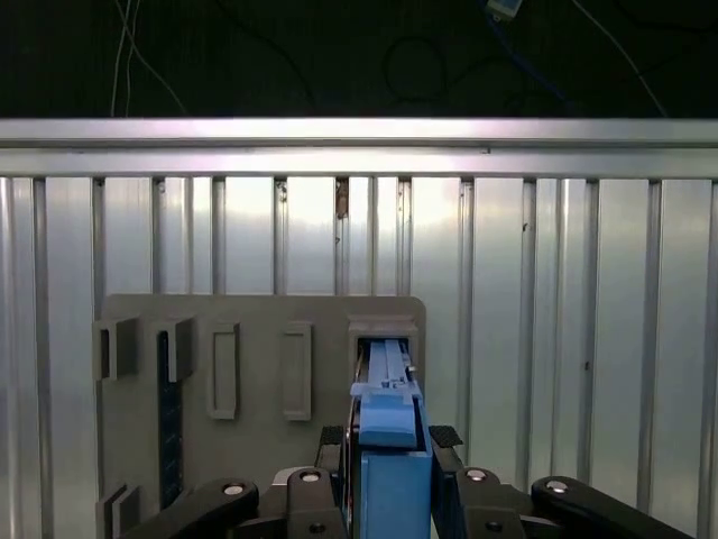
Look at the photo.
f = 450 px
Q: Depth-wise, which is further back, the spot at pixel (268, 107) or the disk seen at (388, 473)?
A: Of the pair the spot at pixel (268, 107) and the disk seen at (388, 473), the one farther out is the spot at pixel (268, 107).
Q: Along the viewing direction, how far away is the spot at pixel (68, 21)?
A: Measured from the camera, the spot at pixel (68, 21) is 112.6 cm away.
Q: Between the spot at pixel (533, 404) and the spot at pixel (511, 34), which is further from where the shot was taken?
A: Comparing how far the spot at pixel (511, 34) and the spot at pixel (533, 404) are from the camera, the farther is the spot at pixel (511, 34).
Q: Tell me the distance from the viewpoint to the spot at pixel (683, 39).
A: The distance from the camera to the spot at pixel (683, 39) is 109.1 cm.
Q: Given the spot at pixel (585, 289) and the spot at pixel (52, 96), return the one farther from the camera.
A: As for the spot at pixel (585, 289) and the spot at pixel (52, 96), the farther away is the spot at pixel (52, 96).
